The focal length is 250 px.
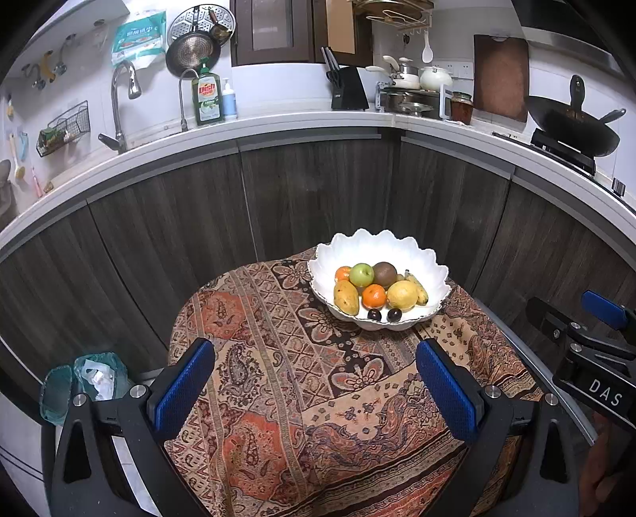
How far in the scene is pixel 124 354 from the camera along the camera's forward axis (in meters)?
0.632

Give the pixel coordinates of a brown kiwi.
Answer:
[384,273]

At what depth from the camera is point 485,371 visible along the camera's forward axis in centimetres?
30.4

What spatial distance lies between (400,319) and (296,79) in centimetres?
106.8

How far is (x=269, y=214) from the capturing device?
61.6cm

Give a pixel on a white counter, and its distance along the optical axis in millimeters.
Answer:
(278, 127), 475 millimeters

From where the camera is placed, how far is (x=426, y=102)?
81.9 cm

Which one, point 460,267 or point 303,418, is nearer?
point 303,418

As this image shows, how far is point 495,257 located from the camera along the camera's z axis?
44.4cm

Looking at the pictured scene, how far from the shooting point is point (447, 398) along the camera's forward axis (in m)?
0.071

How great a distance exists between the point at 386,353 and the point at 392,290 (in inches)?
4.66

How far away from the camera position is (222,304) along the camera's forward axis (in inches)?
18.95

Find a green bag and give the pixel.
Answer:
[86,382]

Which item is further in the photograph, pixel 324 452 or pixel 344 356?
pixel 344 356

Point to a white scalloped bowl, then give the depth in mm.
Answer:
(431, 275), 476 mm

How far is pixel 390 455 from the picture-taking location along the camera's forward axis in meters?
0.245

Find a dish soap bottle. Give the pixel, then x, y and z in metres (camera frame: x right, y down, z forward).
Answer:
(206, 98), at (-0.410, -0.645, 0.683)

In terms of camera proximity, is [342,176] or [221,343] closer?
[221,343]

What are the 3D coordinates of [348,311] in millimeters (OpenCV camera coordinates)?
(59, 75, 432)

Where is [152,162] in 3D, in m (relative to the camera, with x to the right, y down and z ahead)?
(-0.354, -0.232, 0.407)

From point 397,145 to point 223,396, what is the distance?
0.736 metres

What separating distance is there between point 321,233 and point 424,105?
2.360 ft

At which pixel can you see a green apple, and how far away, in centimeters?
(361, 273), 45.3 centimeters
